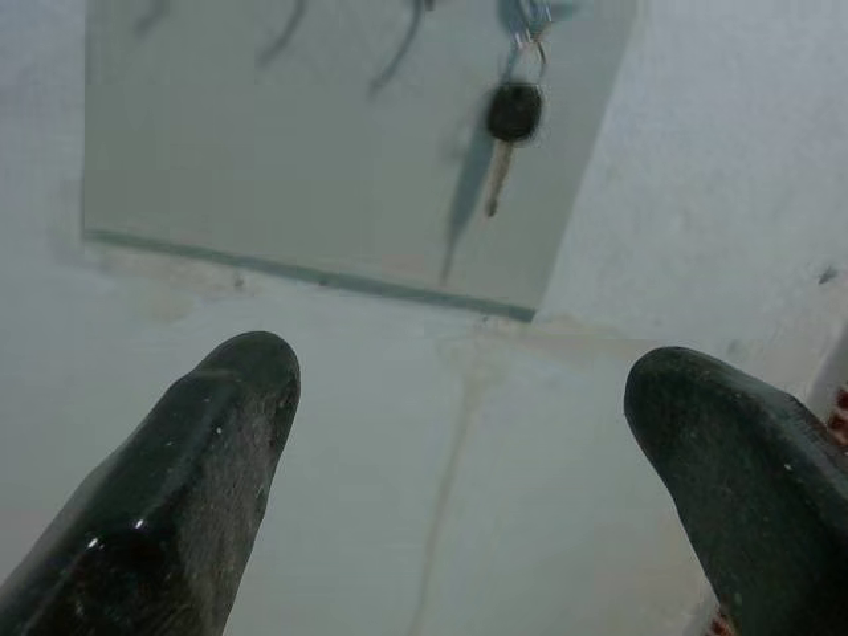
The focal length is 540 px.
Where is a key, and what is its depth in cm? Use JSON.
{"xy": [513, 115], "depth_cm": 32.1}
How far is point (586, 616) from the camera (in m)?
0.505
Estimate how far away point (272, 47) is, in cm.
29.0
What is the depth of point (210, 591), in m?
0.067
